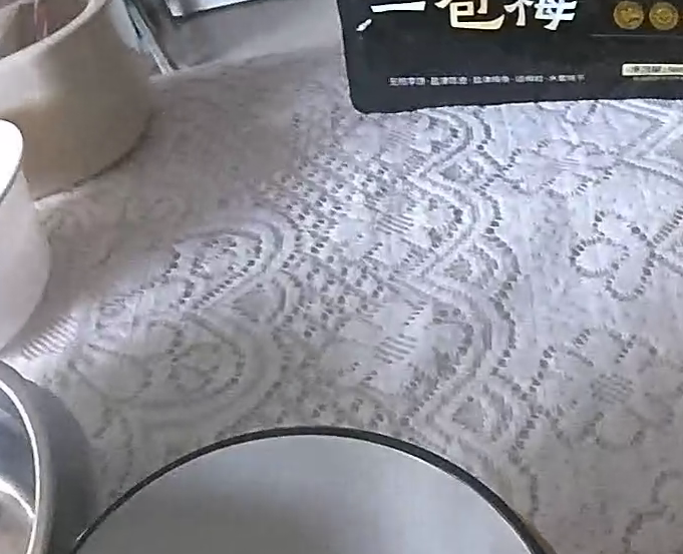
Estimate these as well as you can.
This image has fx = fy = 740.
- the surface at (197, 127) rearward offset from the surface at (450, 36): 7.0 cm.
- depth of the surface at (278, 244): 38.0 cm.
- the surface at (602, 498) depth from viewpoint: 24.8 cm.
